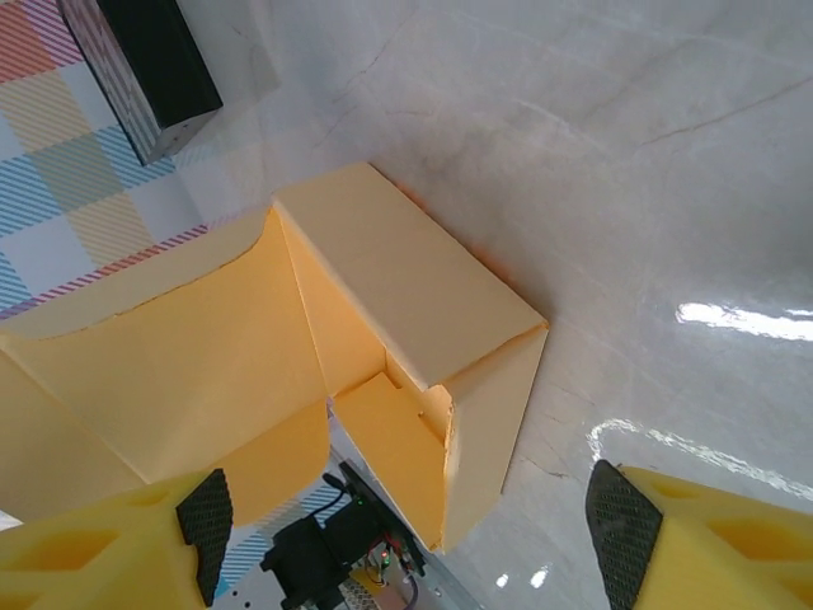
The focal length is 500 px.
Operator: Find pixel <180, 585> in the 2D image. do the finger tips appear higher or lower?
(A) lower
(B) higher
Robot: (B)
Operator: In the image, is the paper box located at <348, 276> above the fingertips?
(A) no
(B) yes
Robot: (B)
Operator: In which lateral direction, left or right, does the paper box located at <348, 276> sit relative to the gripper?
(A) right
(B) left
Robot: (B)
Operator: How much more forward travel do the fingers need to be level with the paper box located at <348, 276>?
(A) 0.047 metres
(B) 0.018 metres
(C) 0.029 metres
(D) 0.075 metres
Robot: (D)
